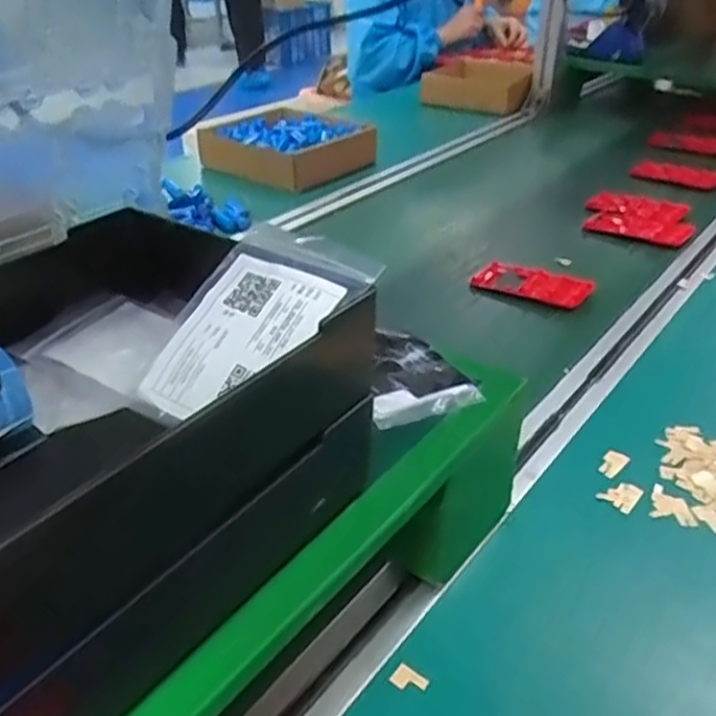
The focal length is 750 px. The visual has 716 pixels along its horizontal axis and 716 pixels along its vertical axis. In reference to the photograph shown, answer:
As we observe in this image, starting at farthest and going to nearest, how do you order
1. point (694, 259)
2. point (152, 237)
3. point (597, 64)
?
point (597, 64) → point (694, 259) → point (152, 237)

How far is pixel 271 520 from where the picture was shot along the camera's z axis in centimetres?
32.2

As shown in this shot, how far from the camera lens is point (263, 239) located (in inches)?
13.49

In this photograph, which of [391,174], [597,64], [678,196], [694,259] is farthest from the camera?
[597,64]

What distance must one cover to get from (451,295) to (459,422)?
39.7cm

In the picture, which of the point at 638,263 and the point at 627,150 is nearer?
the point at 638,263

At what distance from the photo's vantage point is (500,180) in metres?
1.081

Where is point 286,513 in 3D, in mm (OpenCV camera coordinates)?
(-31, 68, 325)

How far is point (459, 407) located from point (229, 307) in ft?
0.533

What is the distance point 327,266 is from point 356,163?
80.8cm

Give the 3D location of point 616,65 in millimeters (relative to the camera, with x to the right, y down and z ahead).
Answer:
(469, -530, 1361)

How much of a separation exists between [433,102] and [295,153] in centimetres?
57.0

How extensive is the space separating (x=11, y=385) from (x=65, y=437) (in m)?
0.031

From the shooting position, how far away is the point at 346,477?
349 mm

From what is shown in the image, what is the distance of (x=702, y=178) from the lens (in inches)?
41.33

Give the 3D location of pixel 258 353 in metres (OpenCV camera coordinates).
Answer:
(-0.041, -0.002, 0.308)

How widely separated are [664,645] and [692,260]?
0.426 meters

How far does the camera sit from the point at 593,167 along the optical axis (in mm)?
1038

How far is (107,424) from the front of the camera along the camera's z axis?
12.21 inches

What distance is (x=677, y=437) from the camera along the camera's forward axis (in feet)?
1.876

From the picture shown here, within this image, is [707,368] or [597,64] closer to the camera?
[707,368]

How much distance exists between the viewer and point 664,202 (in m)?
0.983

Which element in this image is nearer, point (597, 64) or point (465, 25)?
point (597, 64)
